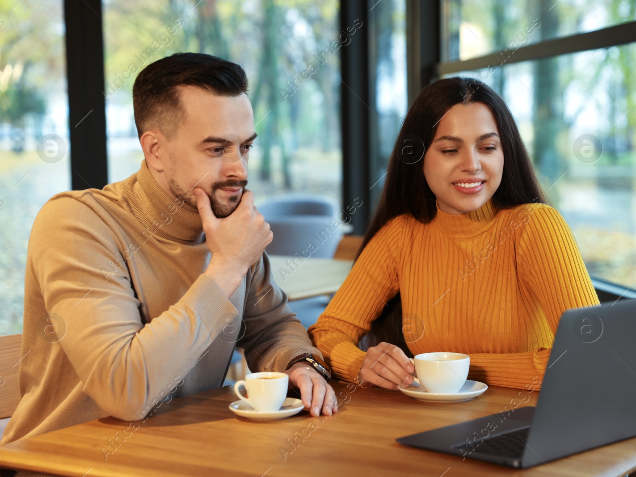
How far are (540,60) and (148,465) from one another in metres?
2.86

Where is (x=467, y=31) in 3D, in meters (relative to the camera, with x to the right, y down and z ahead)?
(0.88, -1.21, 3.95)

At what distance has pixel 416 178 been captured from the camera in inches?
73.0

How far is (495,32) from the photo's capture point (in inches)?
143

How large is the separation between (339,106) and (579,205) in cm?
249

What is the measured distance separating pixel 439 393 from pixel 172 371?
1.67 feet

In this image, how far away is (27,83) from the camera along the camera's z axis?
3849mm

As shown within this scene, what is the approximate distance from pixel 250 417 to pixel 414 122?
0.93 meters

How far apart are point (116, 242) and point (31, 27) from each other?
9.59 feet

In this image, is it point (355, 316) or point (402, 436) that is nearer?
point (402, 436)

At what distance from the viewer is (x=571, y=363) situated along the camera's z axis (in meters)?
0.97

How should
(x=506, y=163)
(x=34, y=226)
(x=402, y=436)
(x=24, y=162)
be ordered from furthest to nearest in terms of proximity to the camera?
(x=24, y=162) → (x=506, y=163) → (x=34, y=226) → (x=402, y=436)

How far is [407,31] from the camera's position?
14.1 ft

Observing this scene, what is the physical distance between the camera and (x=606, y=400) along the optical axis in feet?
3.43

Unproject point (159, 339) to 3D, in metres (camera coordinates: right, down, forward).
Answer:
(-0.29, 0.18, 1.23)

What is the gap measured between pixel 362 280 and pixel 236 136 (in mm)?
548

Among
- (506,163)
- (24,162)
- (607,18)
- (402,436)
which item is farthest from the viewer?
(24,162)

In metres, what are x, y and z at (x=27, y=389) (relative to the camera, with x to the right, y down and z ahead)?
(-0.64, 0.34, 1.50)

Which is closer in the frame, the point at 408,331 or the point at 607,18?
the point at 408,331

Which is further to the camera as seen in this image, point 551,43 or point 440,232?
point 551,43

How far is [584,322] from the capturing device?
0.95 meters

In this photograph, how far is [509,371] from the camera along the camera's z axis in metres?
1.44

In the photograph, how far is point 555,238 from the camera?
5.17 ft
